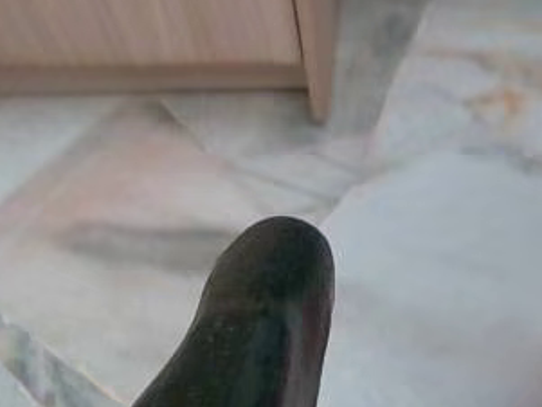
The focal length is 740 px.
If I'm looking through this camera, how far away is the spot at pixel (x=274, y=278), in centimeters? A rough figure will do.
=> 8
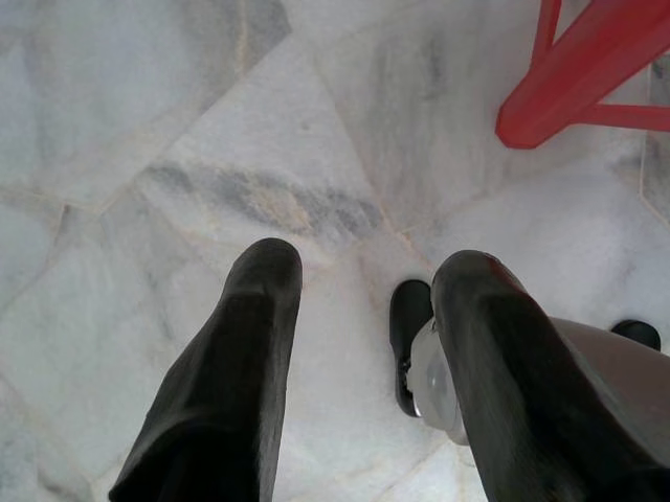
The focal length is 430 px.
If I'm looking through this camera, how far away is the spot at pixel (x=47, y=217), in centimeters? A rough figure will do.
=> 73
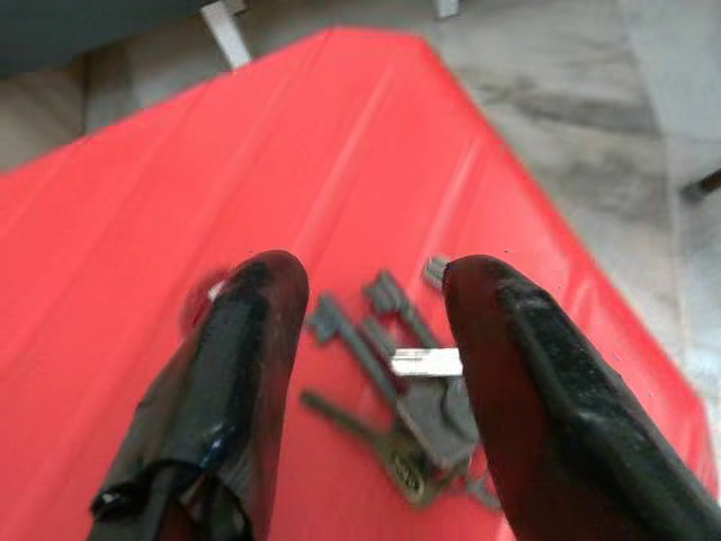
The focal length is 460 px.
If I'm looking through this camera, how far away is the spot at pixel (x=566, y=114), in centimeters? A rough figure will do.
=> 75
